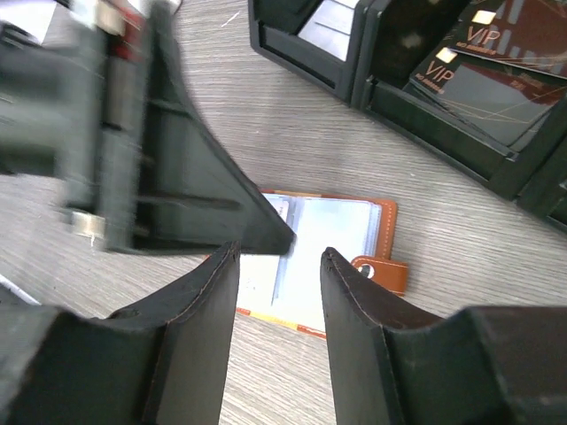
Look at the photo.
Input: Could you tell me how far to the left or right the brown card holder near 386,272 is from the fingers?
Output: Right: 6.6 cm.
Input: What depth would a depth sensor at the camera report for the brown card holder near 386,272?
Output: Around 21.7 cm.
